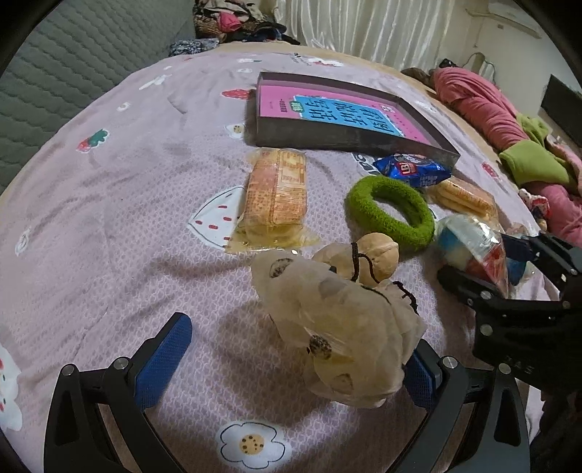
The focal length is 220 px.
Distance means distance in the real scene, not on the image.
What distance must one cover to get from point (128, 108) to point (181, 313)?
1.243 ft

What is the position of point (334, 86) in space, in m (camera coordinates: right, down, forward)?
(0.094, -0.322, 0.353)

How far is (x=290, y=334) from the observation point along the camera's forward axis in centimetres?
7.8

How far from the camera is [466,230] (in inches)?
4.46

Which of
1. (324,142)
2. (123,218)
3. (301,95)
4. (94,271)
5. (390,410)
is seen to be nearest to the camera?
(390,410)

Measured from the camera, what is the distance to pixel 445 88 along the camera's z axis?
1.975 feet

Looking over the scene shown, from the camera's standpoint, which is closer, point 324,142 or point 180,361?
point 180,361

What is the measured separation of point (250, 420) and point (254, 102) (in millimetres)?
369

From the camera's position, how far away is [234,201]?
0.15 meters

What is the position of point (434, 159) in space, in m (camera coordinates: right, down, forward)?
(0.210, -0.129, 0.252)

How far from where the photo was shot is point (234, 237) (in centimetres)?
13.7

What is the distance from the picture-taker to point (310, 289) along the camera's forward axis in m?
0.07

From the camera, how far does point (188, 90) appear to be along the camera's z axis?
0.30 m

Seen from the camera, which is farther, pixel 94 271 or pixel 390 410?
pixel 94 271

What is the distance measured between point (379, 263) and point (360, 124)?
0.25 meters

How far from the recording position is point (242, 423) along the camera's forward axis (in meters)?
0.08

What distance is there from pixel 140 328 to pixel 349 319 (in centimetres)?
10.4
